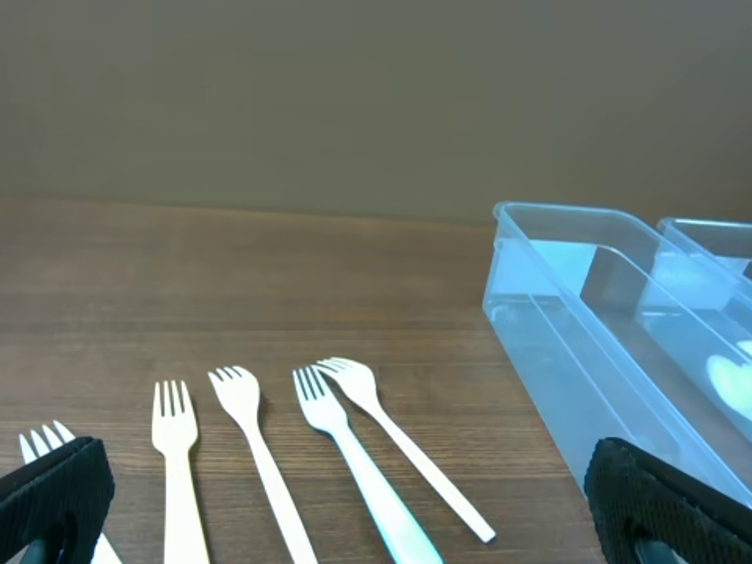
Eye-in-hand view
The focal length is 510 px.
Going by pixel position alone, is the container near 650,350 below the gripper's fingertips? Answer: No.
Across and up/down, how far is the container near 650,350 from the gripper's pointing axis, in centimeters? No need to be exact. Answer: You'd move 26 cm to the right and 18 cm down.
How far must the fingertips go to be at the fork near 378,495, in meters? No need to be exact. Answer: Looks like 0.21 m.
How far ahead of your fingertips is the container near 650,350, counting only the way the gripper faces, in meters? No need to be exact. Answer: Around 0.31 m forward.
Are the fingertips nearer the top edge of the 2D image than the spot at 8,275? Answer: No.
